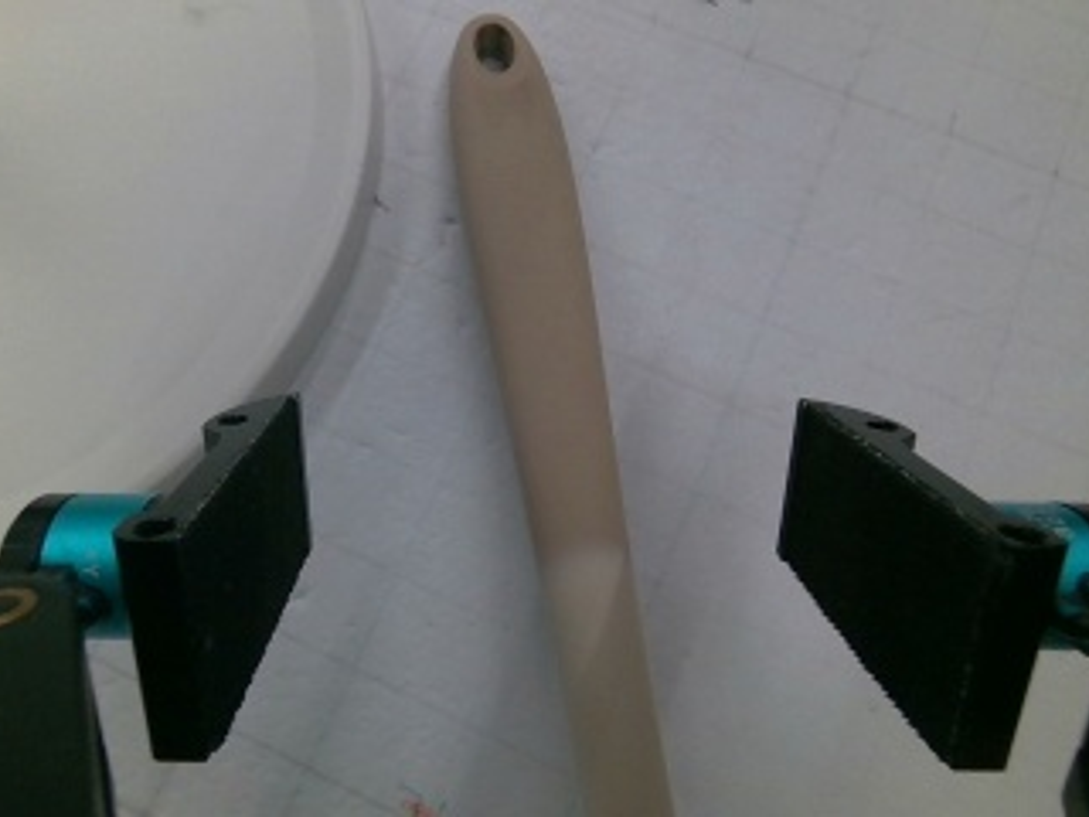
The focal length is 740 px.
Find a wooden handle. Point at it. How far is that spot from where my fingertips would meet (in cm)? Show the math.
Where the fingertips would meet: pixel (536, 457), depth: about 11.4 cm
Wooden handle: pixel (512, 148), depth: about 14.7 cm
Forward = object depth - fingertip depth = 14.7 - 11.4 = 3.3 cm
Right of the fingertips: about -0.2 cm
Down from the fingertips: about -5.9 cm
Straight-line distance = sqrt(forward^2 + right^2 + down^2) = sqrt(3.3^2 + (-0.2)^2 + (-5.9)^2) = 6.8 cm
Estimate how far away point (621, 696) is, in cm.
12.3
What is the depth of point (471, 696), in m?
0.142
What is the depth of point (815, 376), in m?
0.153
